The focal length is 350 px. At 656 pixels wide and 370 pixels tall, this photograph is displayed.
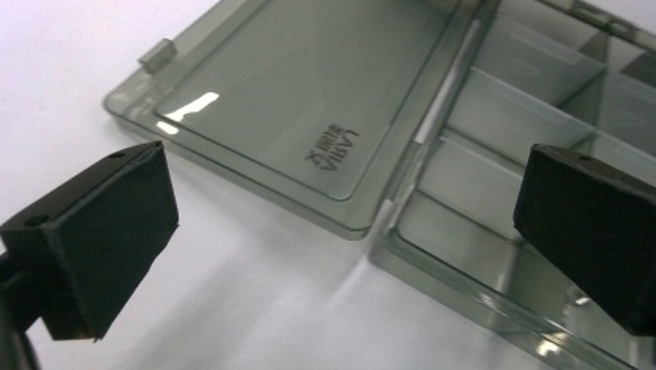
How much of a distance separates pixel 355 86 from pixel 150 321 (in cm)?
15.4

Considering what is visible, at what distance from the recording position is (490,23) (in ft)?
0.622

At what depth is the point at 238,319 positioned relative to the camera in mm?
137

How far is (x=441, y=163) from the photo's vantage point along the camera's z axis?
183 millimetres

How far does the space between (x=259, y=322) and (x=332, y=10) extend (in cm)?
19.5

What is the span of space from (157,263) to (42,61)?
126 mm

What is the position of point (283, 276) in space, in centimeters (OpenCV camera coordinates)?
(-1.9, 3.9, 14.7)

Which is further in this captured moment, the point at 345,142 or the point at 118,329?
the point at 345,142

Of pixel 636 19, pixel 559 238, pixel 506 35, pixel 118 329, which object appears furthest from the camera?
pixel 636 19

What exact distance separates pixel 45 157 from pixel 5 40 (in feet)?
0.250

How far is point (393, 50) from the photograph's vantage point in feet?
0.721

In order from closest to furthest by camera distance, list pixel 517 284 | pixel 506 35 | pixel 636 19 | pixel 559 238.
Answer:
pixel 559 238 → pixel 517 284 → pixel 506 35 → pixel 636 19

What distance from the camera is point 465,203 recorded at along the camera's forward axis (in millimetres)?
176

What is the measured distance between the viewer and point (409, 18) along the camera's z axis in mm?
238

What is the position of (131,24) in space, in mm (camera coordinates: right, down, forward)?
(-111, -91, 194)

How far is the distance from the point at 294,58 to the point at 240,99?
0.145ft

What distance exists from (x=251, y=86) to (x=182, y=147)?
0.051m

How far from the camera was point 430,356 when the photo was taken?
5.62 inches

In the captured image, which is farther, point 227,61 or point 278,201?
point 227,61

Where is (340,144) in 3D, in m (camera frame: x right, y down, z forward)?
(0.007, -0.021, 0.181)

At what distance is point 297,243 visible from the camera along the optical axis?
15.5 centimetres

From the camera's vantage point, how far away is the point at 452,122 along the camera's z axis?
190 millimetres
